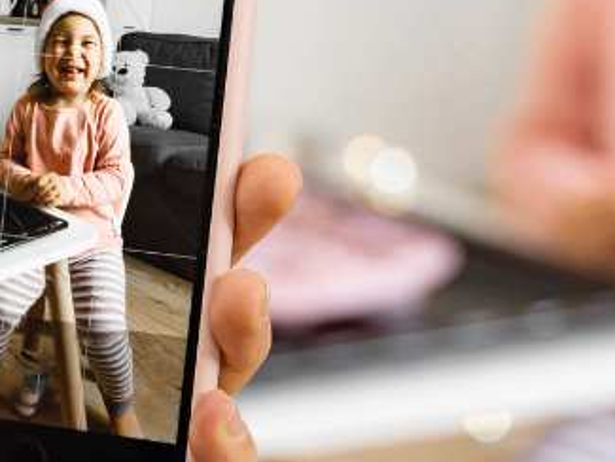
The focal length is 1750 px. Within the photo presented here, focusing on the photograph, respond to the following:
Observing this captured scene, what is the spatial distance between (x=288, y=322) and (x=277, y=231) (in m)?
0.09

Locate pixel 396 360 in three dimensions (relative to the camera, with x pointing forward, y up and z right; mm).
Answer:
(730, -54, 37)

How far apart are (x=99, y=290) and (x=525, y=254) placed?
0.47 meters

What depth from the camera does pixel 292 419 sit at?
68 centimetres

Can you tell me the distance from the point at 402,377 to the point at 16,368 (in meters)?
0.33

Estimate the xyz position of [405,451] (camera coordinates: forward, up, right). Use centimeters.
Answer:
(171, -21, 10)

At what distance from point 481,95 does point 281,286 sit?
169 cm

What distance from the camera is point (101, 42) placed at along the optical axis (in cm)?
38

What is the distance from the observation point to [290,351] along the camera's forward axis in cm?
72

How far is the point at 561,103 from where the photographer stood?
1227 millimetres

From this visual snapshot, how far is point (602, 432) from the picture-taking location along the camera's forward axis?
3.30 ft

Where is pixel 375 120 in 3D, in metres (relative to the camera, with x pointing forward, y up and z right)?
(2.30, 0.15, 0.09)

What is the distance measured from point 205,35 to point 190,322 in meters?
0.07

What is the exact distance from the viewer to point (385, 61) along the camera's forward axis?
230 cm

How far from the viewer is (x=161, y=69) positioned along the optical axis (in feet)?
1.27

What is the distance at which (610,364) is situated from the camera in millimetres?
751

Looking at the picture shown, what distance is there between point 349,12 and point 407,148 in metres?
0.22

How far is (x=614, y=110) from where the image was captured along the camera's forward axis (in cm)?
119
